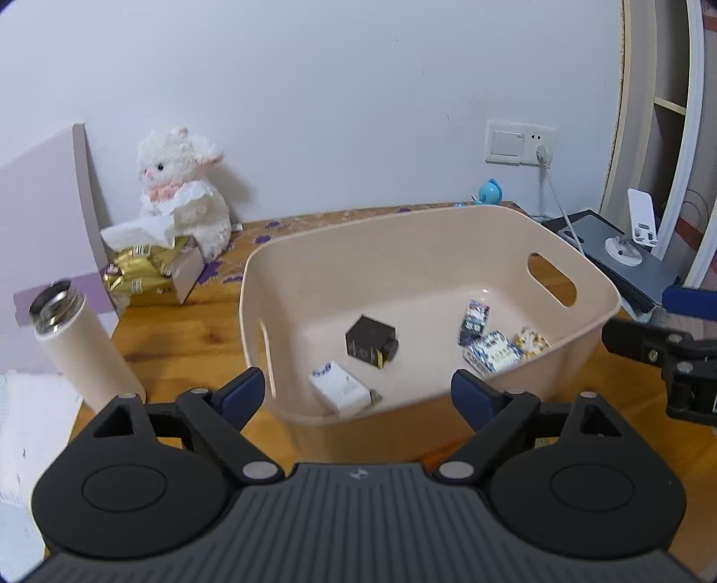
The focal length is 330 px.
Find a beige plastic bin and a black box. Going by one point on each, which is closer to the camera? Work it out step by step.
Beige plastic bin: pixel (412, 272), depth ~ 37.1 cm
Black box: pixel (372, 343), depth ~ 31.4 cm
Depths: 31.4 < 37.1
Closer: black box
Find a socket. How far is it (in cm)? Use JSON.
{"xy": [536, 134], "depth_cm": 57.4}
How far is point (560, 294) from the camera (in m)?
0.40
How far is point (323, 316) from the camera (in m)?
0.37
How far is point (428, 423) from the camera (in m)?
0.19
